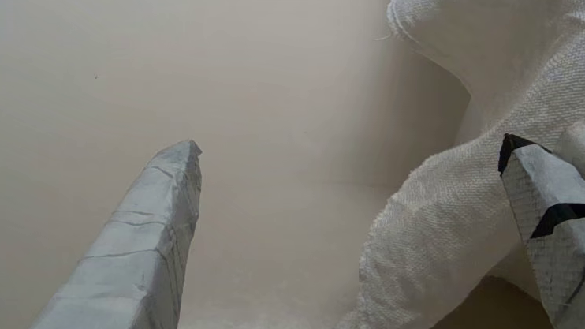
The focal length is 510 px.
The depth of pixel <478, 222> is 14 centimetres.
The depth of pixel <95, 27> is 31 centimetres.
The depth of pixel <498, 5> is 16 centimetres.
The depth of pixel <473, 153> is 14 centimetres.
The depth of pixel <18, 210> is 24 centimetres.
